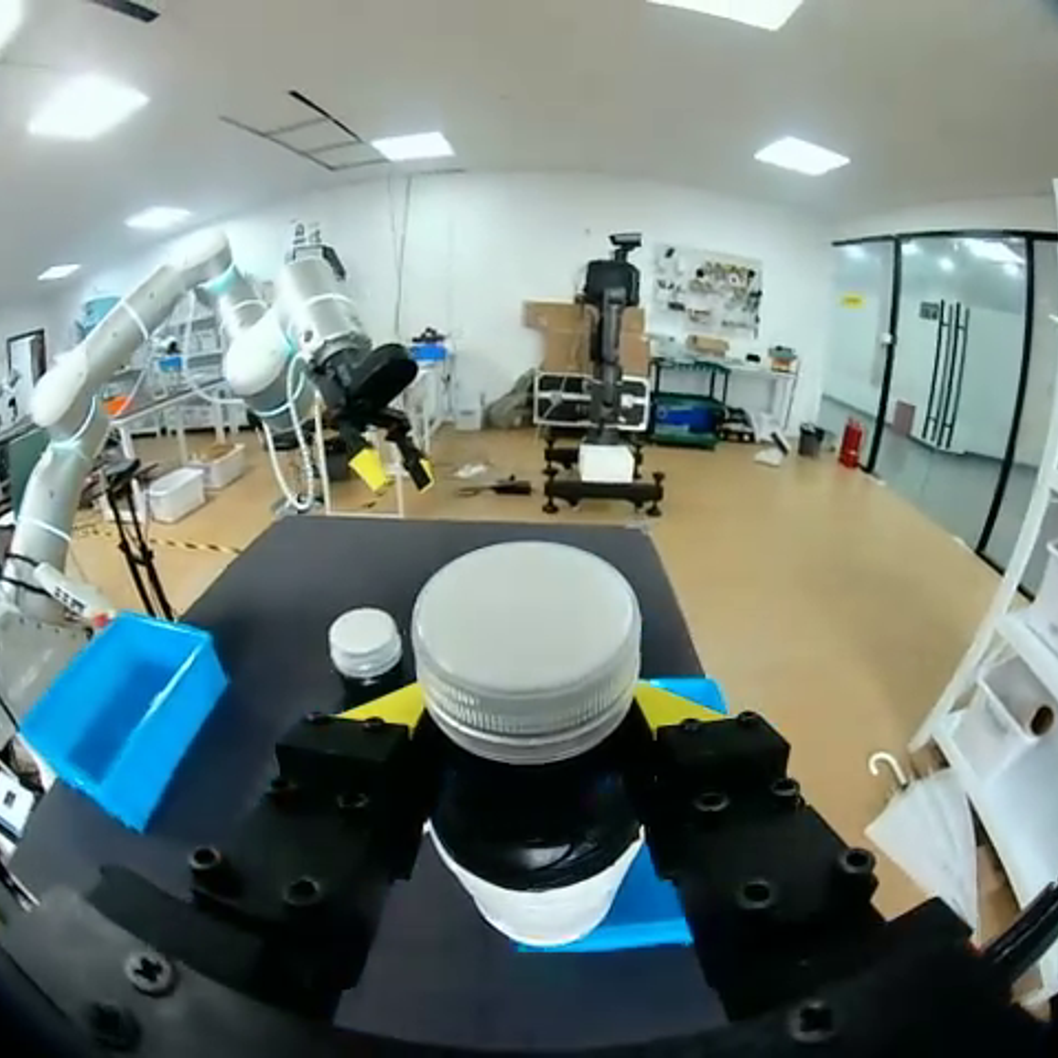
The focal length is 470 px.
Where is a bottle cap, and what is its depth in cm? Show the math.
Pixel: (527, 627)
Edge pixels: (415, 653), (638, 653)
Apparent size = 638 − 415 = 223 px
True size ≈ 3.9 cm
Depth = focal length × true size / apparent size = 470 × 3.9 / 223 = 8.2 cm
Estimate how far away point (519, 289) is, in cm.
389.1
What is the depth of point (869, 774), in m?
1.023
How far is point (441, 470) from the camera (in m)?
3.137
